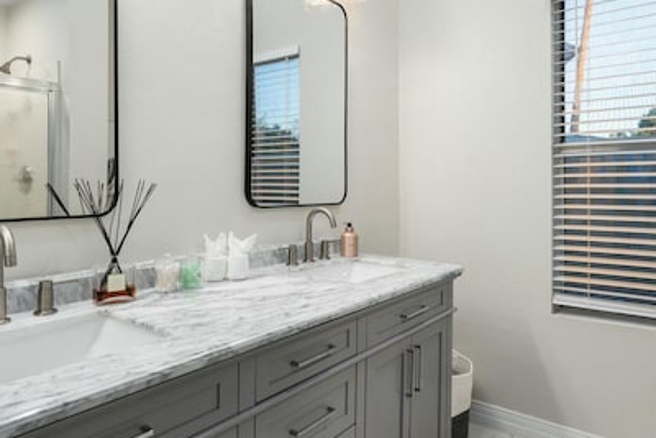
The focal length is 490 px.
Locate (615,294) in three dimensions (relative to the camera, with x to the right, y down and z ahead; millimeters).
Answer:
(1283, 330, 2249)

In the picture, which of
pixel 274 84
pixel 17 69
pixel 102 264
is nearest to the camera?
pixel 17 69

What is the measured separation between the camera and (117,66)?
1.44 m

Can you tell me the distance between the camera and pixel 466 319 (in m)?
2.63

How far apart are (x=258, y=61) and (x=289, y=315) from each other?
1.10m

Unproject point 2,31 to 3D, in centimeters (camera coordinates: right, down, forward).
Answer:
(-84, -48, 120)

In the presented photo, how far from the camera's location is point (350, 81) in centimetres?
245

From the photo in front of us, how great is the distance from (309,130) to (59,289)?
1235mm

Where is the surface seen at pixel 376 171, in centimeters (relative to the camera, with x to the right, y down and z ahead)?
(26, -26, 265)

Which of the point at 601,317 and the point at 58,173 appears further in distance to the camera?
the point at 601,317

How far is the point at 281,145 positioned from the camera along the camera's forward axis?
2.05 m

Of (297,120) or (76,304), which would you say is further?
(297,120)

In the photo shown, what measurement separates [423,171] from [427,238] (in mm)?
372

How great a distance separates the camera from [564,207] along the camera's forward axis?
2.35 meters

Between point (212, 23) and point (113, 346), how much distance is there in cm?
116

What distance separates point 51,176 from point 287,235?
39.8 inches

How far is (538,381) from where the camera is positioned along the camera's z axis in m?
2.44

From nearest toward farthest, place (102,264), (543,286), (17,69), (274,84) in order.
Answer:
(17,69)
(102,264)
(274,84)
(543,286)

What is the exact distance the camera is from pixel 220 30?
177 centimetres

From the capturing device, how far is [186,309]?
52.7 inches

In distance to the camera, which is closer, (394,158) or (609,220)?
(609,220)

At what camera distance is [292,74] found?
6.81 ft

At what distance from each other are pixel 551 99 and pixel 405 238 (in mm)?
1050
